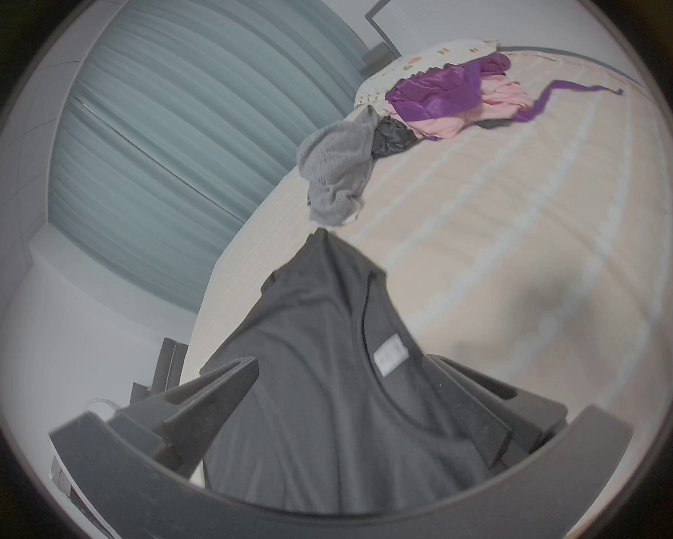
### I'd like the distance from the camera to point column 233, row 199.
Around 133.3 centimeters.

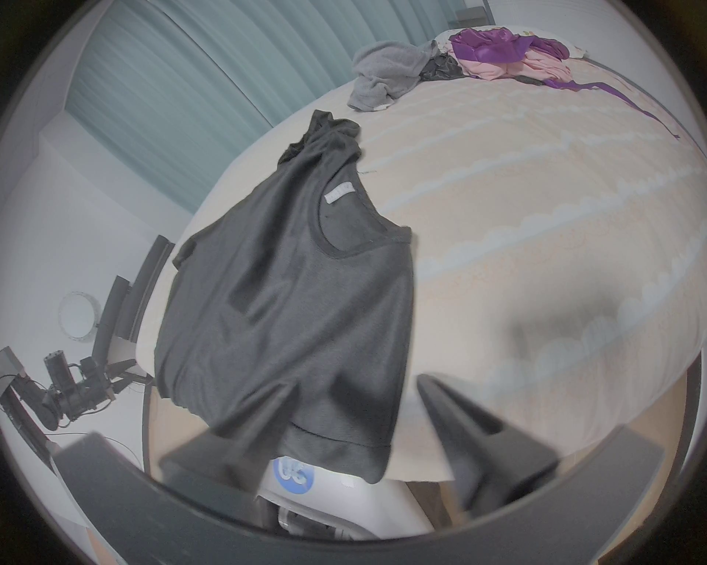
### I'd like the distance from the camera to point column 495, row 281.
Around 9.3 centimeters.

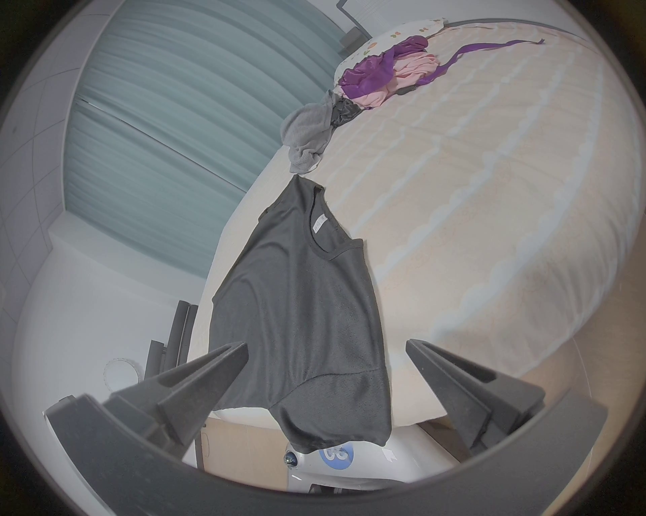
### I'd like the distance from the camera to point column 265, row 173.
Around 101.1 centimeters.

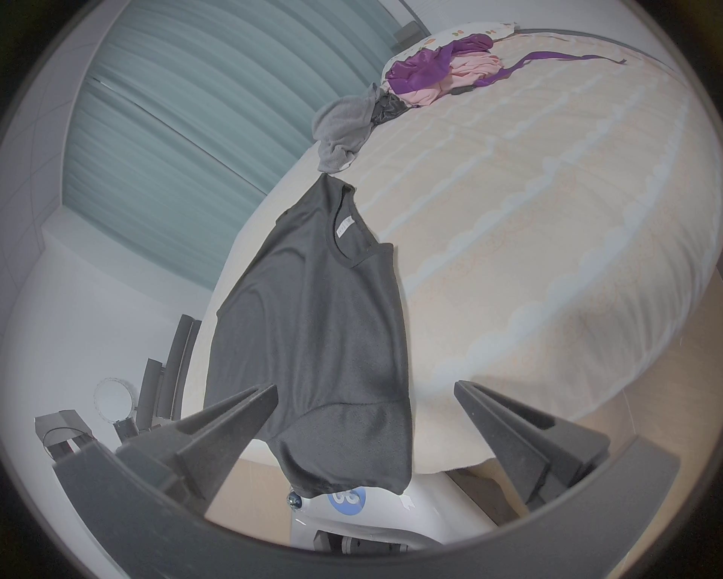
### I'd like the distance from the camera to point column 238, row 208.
Around 154.8 centimeters.

